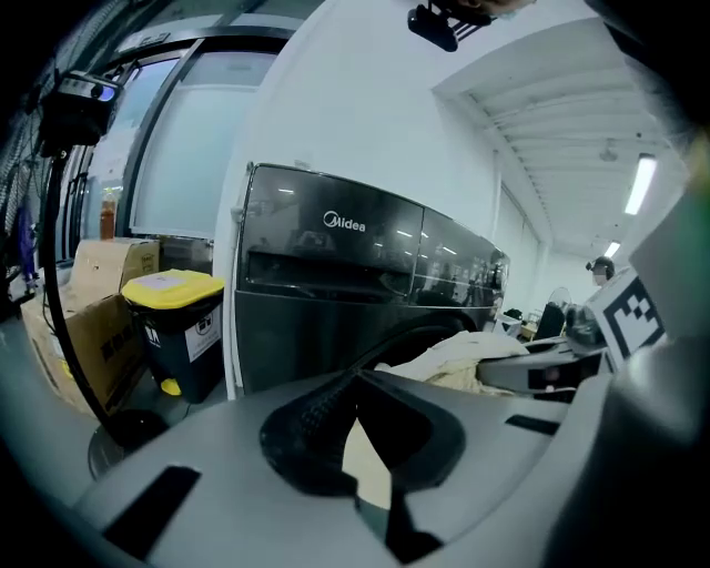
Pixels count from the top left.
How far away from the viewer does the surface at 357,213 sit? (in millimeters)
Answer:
Relative to the camera, the surface at 357,213 sits at a depth of 171 mm.
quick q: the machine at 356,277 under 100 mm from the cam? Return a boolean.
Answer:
False
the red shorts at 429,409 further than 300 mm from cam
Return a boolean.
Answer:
No red shorts in view, so I can't say.
